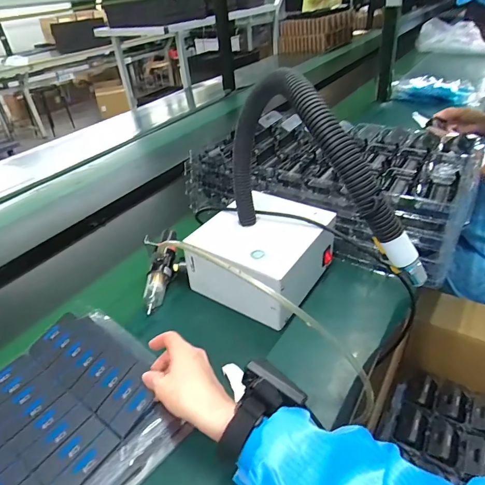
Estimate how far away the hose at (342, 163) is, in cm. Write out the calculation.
Opposite edges: (292, 69), (415, 286)
Physical size ≈ 29.5 cm
Apparent size = √((415 − 292)² + (286 − 69)²) = 249 px
Focal length ≈ 370 px
Distance = focal length × physical size / apparent size = 370 × 29.5 / 249 = 43.8 cm
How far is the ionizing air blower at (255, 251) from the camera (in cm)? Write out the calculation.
Opposite edges: (198, 226), (317, 282)
Physical size ≈ 21.0 cm
Apparent size = √((317 − 198)² + (282 − 226)²) = 132 px
Distance = focal length × physical size / apparent size = 370 × 21.0 / 132 = 58.9 cm
